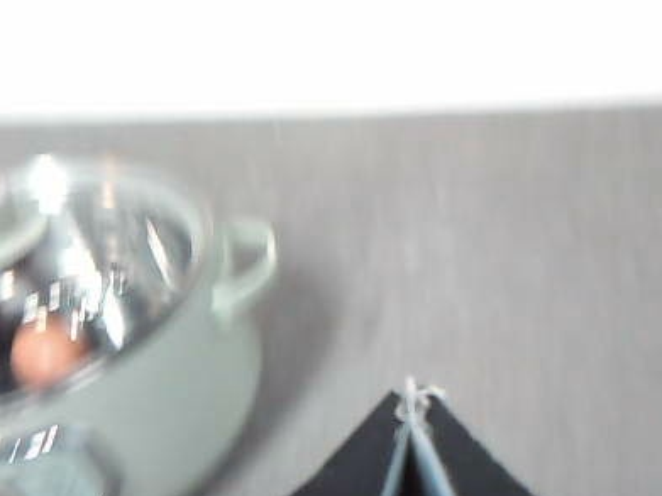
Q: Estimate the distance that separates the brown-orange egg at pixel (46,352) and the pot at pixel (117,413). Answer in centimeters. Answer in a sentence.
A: I'd say 11.5 centimeters.
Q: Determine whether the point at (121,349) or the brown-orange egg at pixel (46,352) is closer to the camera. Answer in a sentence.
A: The point at (121,349) is closer.
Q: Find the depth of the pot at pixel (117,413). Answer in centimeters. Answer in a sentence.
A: It's 40.7 centimeters away.
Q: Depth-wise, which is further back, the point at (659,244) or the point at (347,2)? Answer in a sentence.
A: The point at (347,2) is deeper.
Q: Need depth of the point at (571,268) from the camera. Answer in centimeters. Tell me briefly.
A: Looks like 58.8 centimeters.
